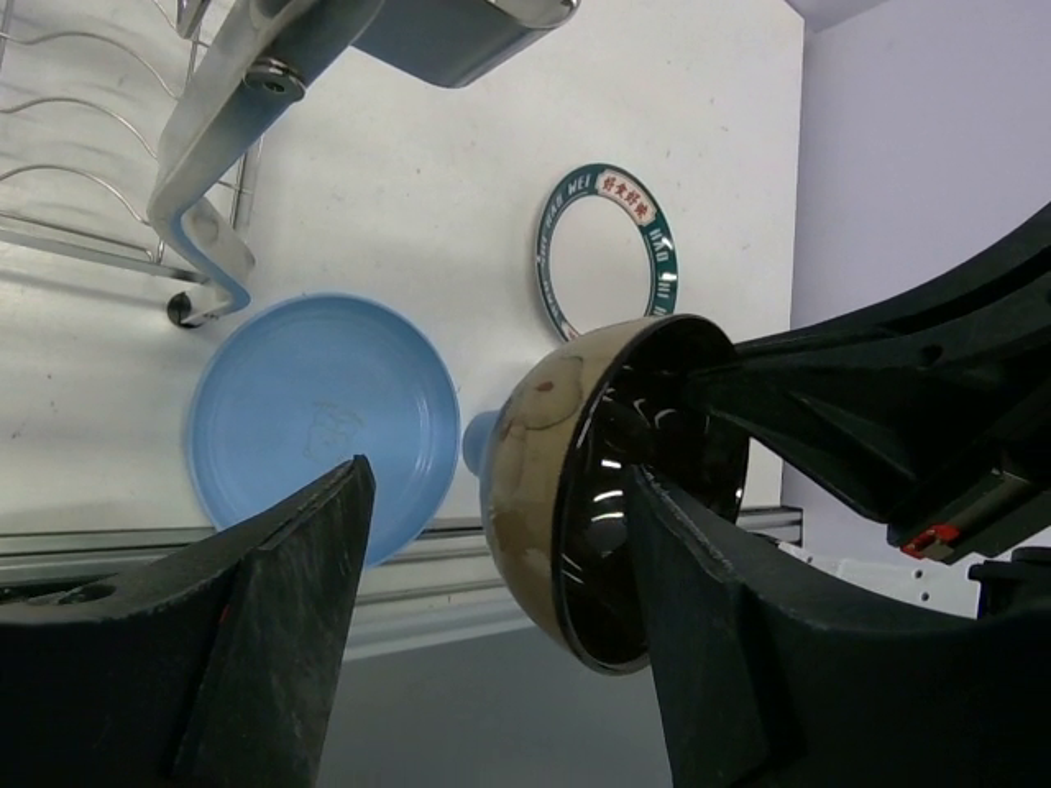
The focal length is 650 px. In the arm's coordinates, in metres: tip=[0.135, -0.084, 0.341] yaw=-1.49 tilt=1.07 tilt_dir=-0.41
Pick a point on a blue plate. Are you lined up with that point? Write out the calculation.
Blue plate: at (325, 378)
Where the gripper would land, going straight down: (171, 425)
Offset right in the image: about 0.100 m
Offset up in the image: about 0.032 m
Image right, in the arm's axes = (cos(yaw), sin(yaw)) = (cos(-1.49), sin(-1.49)) = (0.081, -0.997)
Image up, in the arm's axes = (-sin(yaw), cos(yaw)) = (0.997, 0.081)
Move = offset right * image right + offset up * image up = 0.100 * (0.081, -0.997) + 0.032 * (0.997, 0.081) = (0.040, -0.097) m
New position = tip + move = (0.135, -0.084) + (0.040, -0.097) = (0.175, -0.181) m
Length of the move = sqrt(0.040^2 + (-0.097)^2) = 0.105 m
Lined up (within 0.02 m)? 0.105 >= 0.02, so no
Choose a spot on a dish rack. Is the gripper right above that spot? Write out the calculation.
Dish rack: at (96, 73)
Where the gripper would land, going straight down: (171, 425)
Offset right in the image: about -0.043 m
Offset up in the image: about 0.210 m
Image right, in the arm's axes = (cos(yaw), sin(yaw)) = (cos(-1.49), sin(-1.49)) = (0.081, -0.997)
Image up, in the arm's axes = (-sin(yaw), cos(yaw)) = (0.997, 0.081)
Move = offset right * image right + offset up * image up = -0.043 * (0.081, -0.997) + 0.210 * (0.997, 0.081) = (0.206, 0.060) m
New position = tip + move = (0.135, -0.084) + (0.206, 0.060) = (0.341, -0.024) m
Length of the move = sqrt(0.206^2 + 0.060^2) = 0.215 m
Lined up (within 0.02 m)? 0.215 >= 0.02, so no
